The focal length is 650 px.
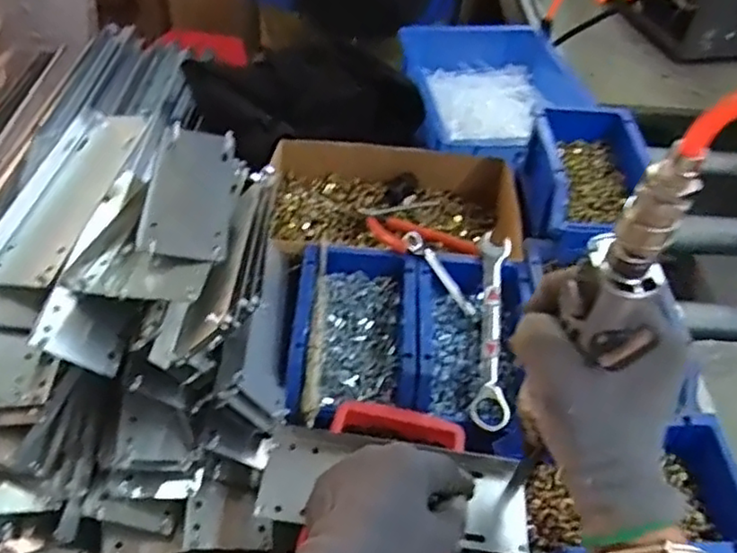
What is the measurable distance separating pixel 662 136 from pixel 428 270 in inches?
22.67

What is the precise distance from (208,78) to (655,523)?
673 mm

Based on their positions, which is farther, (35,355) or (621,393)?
(35,355)

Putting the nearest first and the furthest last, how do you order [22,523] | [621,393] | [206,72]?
[621,393] < [22,523] < [206,72]

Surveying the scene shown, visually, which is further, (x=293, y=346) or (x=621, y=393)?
(x=293, y=346)

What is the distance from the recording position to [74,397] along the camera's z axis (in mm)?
465

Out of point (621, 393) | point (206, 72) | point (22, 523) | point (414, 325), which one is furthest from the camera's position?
point (206, 72)

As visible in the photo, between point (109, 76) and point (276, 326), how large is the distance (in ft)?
1.41

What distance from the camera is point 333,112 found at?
30.89 inches

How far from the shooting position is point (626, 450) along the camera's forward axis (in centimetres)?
31.6

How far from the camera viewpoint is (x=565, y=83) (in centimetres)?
92.3

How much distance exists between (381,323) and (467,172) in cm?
23.8

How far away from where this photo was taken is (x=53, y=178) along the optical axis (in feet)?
1.69

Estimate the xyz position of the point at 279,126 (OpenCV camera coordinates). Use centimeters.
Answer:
(-9.9, -16.7, 72.0)

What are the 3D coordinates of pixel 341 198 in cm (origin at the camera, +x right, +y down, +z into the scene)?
(-3.0, -8.7, 72.8)

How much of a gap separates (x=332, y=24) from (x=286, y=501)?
90.6 centimetres

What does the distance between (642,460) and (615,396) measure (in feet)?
0.12

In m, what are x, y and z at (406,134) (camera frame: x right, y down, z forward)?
(0.048, -0.183, 0.831)

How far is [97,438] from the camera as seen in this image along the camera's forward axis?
1.530 ft

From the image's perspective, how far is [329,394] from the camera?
0.53 m

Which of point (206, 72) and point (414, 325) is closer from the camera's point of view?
point (414, 325)

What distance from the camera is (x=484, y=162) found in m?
0.72

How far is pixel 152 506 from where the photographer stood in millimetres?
464
